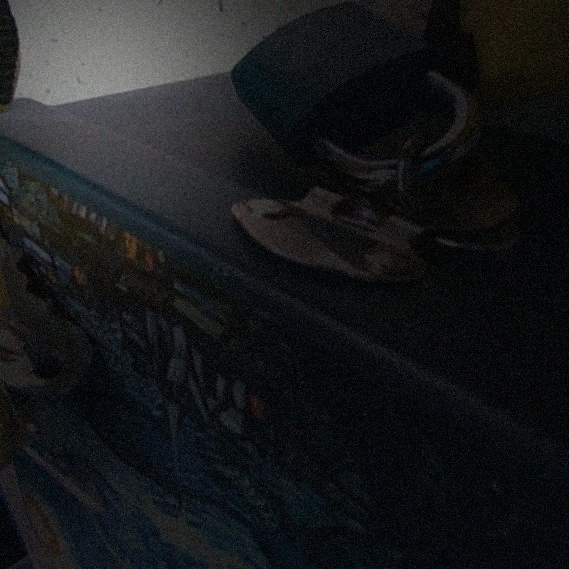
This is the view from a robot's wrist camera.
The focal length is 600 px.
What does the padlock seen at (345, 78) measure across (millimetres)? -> Approximately 22 mm
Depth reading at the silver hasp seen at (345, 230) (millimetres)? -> Approximately 60 mm
